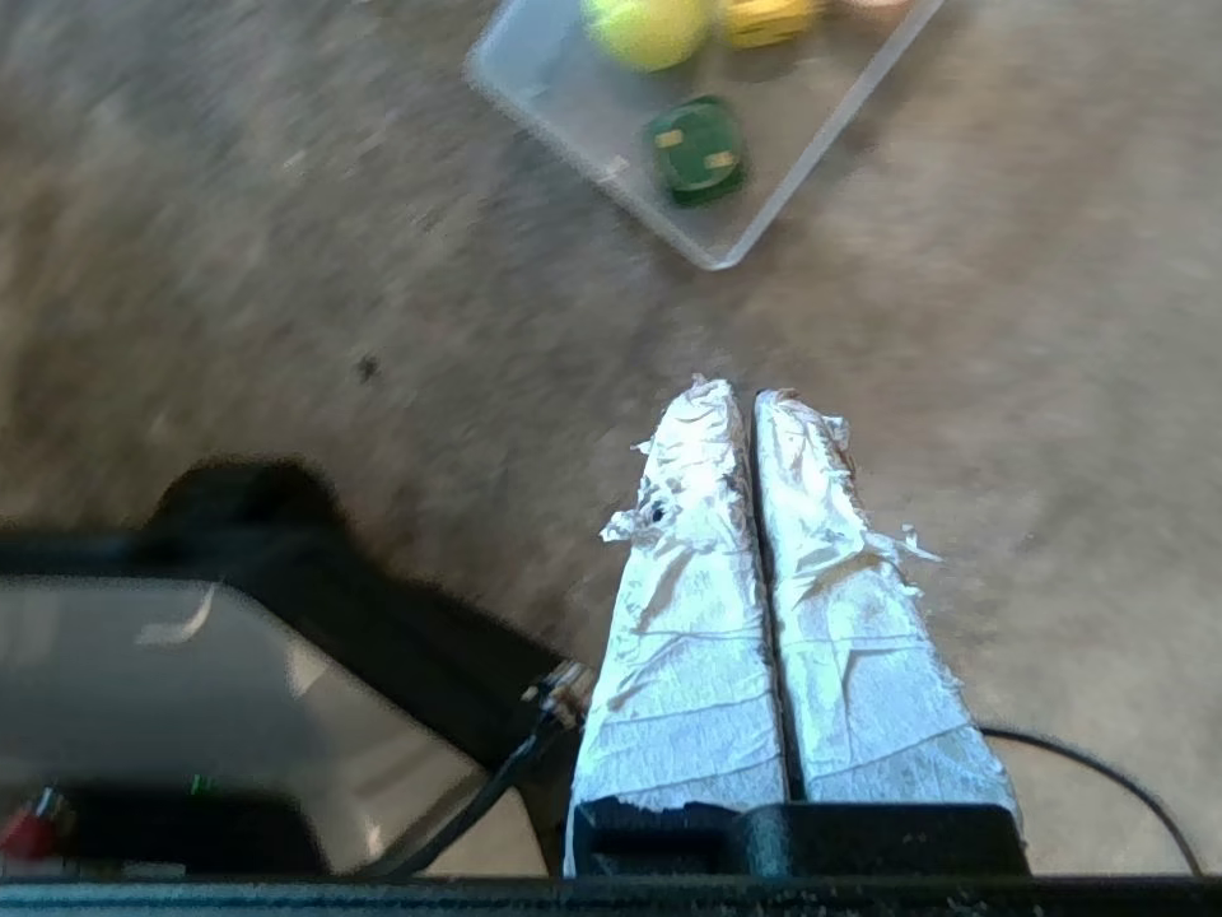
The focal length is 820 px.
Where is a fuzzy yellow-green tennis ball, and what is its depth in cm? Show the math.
Pixel: (639, 40)
Endpoints: (592, 35), (705, 35)
Apparent span = 705 - 592 = 113 px
Real span: about 6.4 cm
Depth = focal length * real span / apparent span = 820 * 6.4 / 113 = 46.4 cm
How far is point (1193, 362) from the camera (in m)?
0.51
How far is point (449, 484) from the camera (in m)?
0.58
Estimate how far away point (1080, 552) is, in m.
0.55
